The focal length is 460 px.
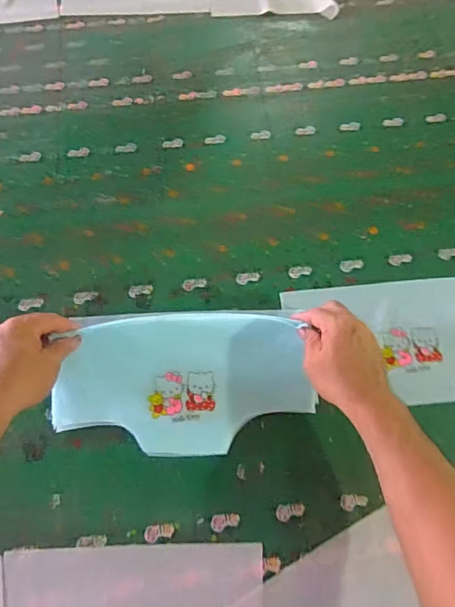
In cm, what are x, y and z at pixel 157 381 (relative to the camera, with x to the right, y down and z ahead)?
(-8.9, 9.8, 58.0)

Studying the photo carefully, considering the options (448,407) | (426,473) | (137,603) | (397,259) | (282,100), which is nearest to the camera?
(426,473)

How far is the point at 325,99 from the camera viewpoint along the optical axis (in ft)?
2.61

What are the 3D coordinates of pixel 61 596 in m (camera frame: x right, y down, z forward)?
(-0.180, 0.317, 0.504)

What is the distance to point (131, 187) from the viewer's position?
0.70 metres

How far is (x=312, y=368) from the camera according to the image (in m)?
0.51

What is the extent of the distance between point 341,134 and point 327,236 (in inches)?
8.00

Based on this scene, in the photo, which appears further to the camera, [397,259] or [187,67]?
[187,67]

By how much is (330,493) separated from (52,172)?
2.019 ft

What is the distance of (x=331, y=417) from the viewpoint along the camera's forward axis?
1.913 ft

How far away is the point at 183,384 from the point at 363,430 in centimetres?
22.7

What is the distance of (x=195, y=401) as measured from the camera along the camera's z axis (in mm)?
577

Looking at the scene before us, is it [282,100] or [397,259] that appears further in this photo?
[282,100]

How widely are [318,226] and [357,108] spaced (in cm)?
25.6

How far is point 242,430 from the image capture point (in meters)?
0.57

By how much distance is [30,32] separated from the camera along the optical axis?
0.84 m

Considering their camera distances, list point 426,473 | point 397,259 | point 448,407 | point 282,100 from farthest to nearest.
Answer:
point 282,100
point 397,259
point 448,407
point 426,473

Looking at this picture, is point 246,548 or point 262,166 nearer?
point 246,548

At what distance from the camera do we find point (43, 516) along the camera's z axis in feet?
1.75

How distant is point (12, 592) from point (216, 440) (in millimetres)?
272

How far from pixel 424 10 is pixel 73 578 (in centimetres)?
112.2

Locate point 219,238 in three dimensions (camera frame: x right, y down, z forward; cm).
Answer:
(-1.2, -9.8, 67.7)

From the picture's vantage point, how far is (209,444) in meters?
0.56
